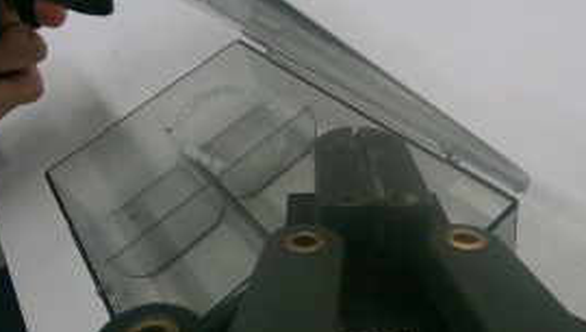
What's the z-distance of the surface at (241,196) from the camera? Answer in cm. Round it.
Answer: 24 centimetres
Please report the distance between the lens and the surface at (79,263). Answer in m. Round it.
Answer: 0.25 metres
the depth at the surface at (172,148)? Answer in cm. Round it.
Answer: 27 centimetres
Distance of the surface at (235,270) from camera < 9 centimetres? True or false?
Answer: false
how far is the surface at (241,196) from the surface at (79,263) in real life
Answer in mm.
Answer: 95 millimetres
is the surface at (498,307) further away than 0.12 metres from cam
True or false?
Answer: false
